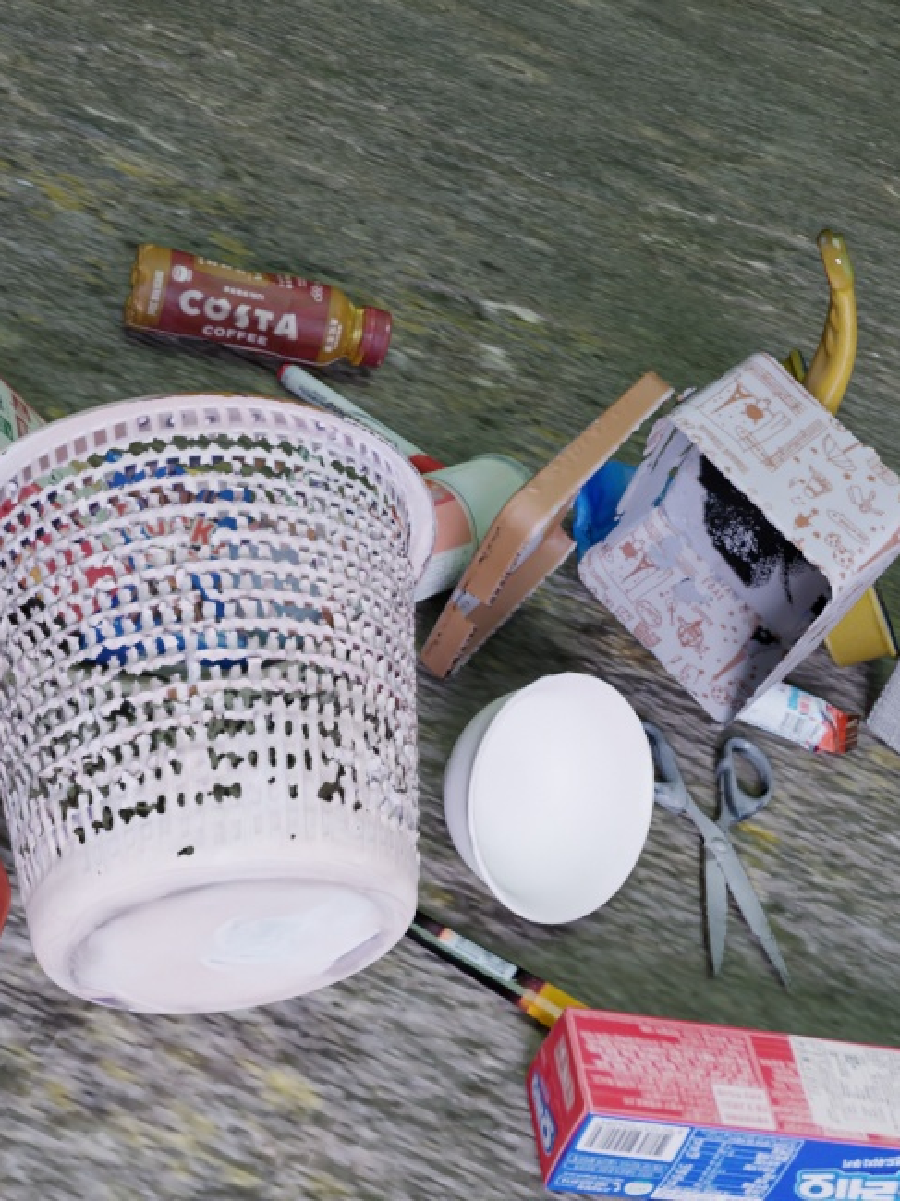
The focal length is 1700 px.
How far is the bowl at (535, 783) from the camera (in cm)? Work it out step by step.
Edge pixels: (548, 675), (548, 924)
True size across the view ≈ 12.1 cm
Size in pixels = 924 - 675 = 249 px
Distance from the camera = focal length × true size / size in pixels = 1700 × 12.1 / 249 = 82.6 cm
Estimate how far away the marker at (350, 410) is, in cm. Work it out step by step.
Edge pixels: (279, 368), (434, 472)
True size across the view ≈ 12.1 cm
Size in pixels = √((434 - 279)² + (472 - 368)²) = 187 px
Distance from the camera = focal length × true size / size in pixels = 1700 × 12.1 / 187 = 110.0 cm
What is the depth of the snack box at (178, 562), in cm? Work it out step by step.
Edge pixels: (165, 442), (165, 681)
True size across the view ≈ 13.0 cm
Size in pixels = 681 - 442 = 239 px
Distance from the camera = focal length × true size / size in pixels = 1700 × 13.0 / 239 = 92.5 cm
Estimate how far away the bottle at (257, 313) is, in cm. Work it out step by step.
Edge pixels: (131, 284), (389, 338)
True size across the view ≈ 17.6 cm
Size in pixels = √((389 - 131)² + (338 - 284)²) = 264 px
Distance from the camera = focal length × true size / size in pixels = 1700 × 17.6 / 264 = 113.3 cm
